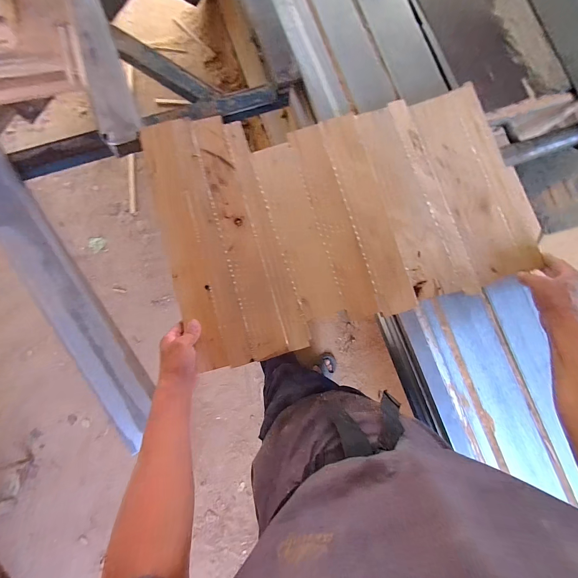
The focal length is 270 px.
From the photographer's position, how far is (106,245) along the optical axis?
4.443 ft

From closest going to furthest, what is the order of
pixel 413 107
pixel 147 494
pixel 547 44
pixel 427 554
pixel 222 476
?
1. pixel 427 554
2. pixel 147 494
3. pixel 413 107
4. pixel 547 44
5. pixel 222 476

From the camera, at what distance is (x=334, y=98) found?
1.941ft

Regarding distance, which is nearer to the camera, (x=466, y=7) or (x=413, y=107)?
(x=413, y=107)

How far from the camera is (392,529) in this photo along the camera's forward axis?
220 mm

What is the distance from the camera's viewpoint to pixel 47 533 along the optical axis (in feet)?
3.961

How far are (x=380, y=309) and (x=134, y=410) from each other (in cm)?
48.5

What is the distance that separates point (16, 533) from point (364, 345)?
5.723ft

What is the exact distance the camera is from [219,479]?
4.104 ft

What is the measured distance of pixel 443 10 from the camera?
0.651 m

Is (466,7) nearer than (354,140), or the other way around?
(354,140)

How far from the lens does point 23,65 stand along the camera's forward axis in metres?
0.501

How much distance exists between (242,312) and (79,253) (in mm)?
1253

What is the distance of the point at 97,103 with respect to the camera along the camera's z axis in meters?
0.550

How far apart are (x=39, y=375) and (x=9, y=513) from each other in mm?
586

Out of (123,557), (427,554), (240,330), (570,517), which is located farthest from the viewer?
(240,330)

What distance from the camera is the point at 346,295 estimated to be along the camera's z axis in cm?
51.9

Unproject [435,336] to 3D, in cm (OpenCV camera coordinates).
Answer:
(29.3, 9.5, 54.4)

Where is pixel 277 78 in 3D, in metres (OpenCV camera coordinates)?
(-0.025, -0.451, 0.582)

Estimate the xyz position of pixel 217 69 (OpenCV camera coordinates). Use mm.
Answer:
(-395, -1210, 1498)

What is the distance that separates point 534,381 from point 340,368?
2.787 feet

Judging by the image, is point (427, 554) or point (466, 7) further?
point (466, 7)

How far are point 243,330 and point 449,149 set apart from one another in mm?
542
